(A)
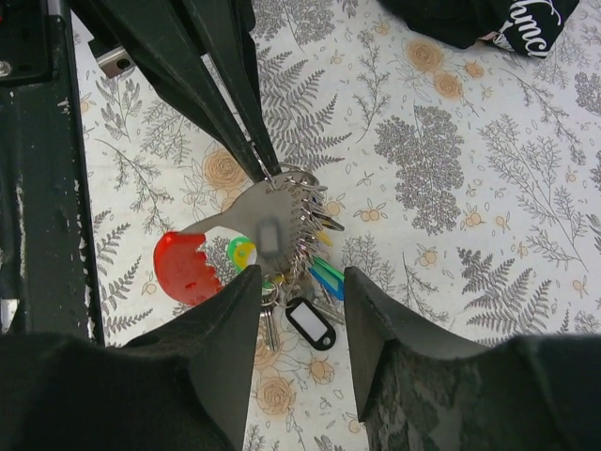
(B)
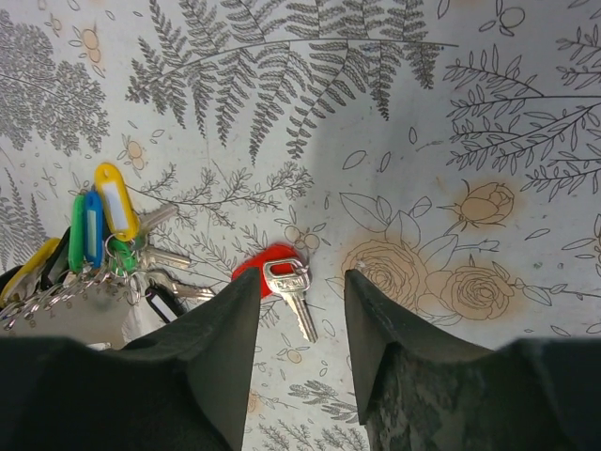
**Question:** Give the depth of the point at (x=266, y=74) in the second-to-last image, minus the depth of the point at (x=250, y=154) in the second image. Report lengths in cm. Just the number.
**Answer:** 17.1

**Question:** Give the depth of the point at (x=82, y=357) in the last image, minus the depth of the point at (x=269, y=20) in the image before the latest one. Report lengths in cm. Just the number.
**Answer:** -33.1

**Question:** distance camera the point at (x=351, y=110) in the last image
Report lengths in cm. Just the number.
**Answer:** 15.1

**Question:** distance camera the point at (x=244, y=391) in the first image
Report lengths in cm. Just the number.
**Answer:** 10.8

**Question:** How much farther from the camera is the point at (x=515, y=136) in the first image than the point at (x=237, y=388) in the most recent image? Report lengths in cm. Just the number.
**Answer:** 26.9

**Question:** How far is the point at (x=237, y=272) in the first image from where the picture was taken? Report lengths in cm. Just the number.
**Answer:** 29.5

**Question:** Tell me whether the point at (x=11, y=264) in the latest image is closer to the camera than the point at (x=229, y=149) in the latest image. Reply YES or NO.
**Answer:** NO.

